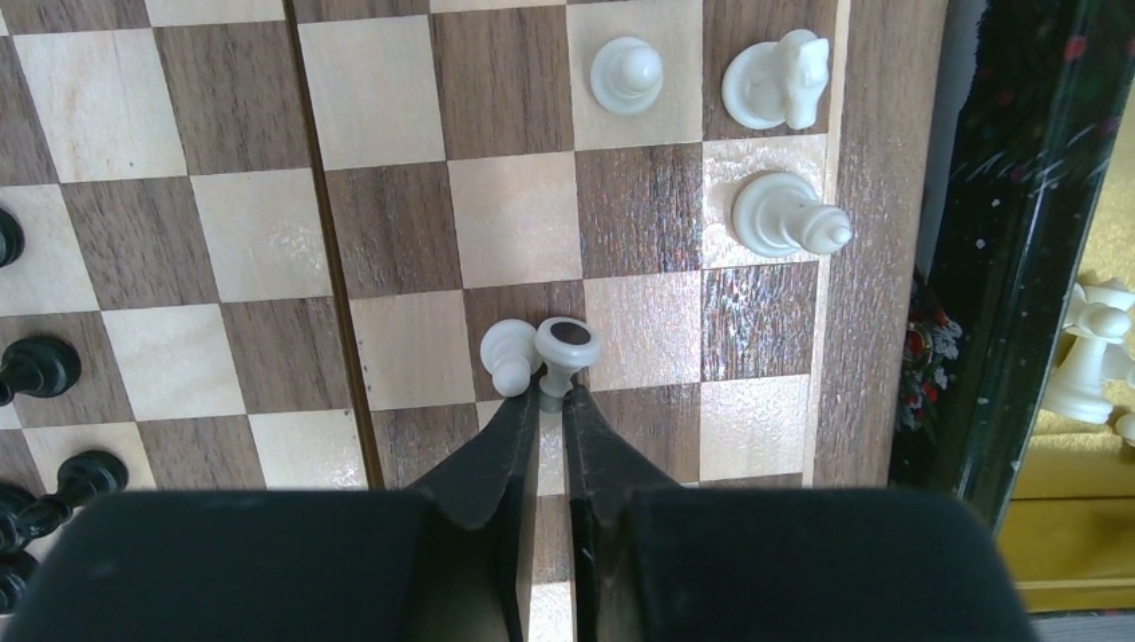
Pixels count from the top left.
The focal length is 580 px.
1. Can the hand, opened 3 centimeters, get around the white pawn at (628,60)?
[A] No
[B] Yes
B
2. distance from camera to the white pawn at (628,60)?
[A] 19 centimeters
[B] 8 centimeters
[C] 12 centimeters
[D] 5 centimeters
C
